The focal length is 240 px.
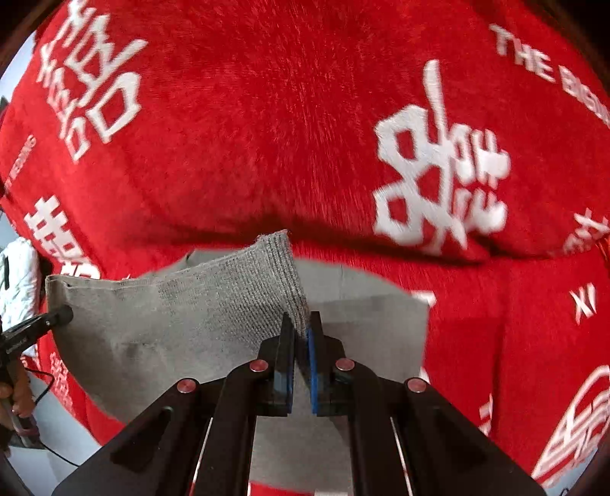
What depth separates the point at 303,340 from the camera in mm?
112

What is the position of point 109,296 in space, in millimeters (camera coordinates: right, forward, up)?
(-177, 165, -34)

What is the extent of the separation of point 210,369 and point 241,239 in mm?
156

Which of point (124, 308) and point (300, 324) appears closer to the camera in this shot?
point (300, 324)

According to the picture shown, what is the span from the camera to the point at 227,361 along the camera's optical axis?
0.144 meters

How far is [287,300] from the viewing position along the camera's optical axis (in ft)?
0.390

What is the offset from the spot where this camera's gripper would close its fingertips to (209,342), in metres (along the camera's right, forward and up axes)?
(-0.063, 0.017, -0.020)

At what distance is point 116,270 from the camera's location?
15.49 inches

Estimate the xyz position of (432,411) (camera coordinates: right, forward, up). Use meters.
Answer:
(0.038, 0.050, -0.044)

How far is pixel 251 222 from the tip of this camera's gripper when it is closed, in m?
0.144

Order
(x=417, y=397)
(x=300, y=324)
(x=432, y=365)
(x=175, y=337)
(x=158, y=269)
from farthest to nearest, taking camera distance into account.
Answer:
1. (x=158, y=269)
2. (x=432, y=365)
3. (x=175, y=337)
4. (x=300, y=324)
5. (x=417, y=397)

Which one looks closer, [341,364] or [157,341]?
[341,364]

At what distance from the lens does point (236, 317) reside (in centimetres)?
13.4

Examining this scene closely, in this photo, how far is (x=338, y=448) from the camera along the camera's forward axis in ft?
0.401

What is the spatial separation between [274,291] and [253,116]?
137mm

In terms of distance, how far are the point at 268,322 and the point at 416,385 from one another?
85 millimetres

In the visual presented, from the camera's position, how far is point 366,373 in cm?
6.9

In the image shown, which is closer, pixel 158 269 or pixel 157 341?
pixel 157 341

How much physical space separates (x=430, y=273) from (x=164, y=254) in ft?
1.233

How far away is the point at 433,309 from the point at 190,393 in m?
0.266

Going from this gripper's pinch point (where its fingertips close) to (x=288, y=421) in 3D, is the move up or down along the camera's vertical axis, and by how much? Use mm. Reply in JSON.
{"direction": "down", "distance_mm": 77}

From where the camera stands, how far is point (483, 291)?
0.232 m

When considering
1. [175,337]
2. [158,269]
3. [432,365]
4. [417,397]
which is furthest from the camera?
[158,269]

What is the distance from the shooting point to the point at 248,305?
0.129 m

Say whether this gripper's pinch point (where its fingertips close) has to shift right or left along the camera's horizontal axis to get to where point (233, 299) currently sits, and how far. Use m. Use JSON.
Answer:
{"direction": "left", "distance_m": 0.040}

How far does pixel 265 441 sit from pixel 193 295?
120mm

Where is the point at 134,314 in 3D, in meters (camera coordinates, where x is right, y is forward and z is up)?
(-0.146, 0.166, -0.048)
